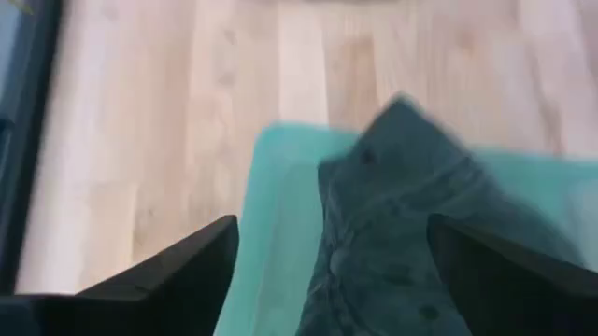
1. Relative to the hand, does the teal bin at pixel (281, 188) fall on the left or right?
left
2. Moving forward 300 millimeters along where it's aimed, does the hand stay short of the teal bin at pixel (281, 188)? Write 1 for yes and 0 for no.
0
